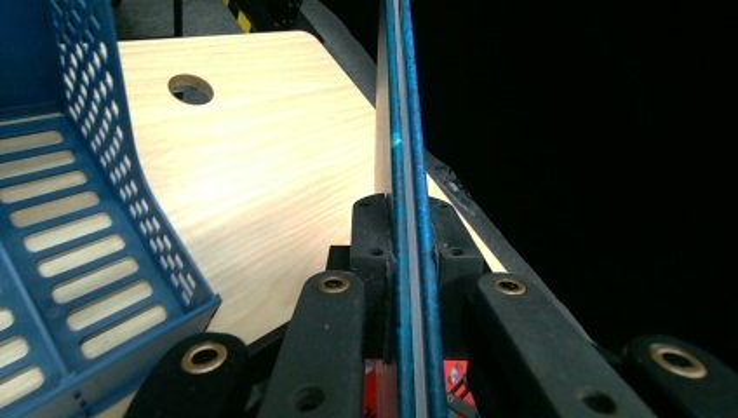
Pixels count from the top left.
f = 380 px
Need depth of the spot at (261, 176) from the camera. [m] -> 0.425 metres
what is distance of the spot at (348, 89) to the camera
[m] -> 0.584 metres
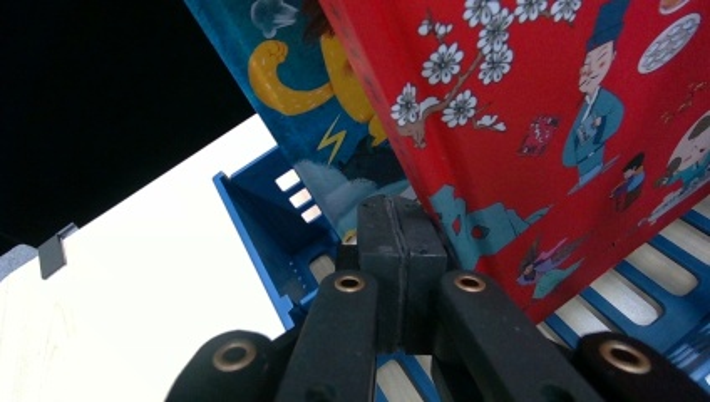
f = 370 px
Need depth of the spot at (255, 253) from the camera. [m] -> 0.144 metres
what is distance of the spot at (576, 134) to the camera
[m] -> 0.111 metres
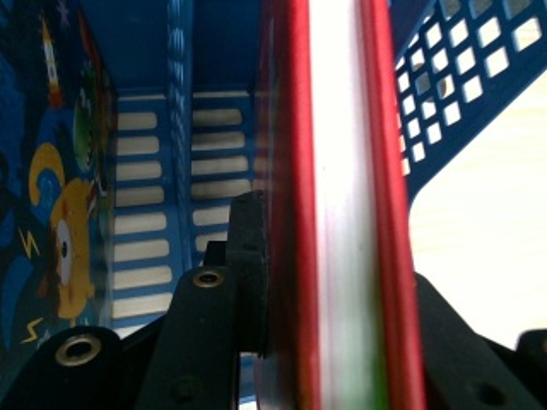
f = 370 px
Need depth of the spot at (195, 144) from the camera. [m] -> 0.348 metres
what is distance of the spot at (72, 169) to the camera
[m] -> 0.204 metres
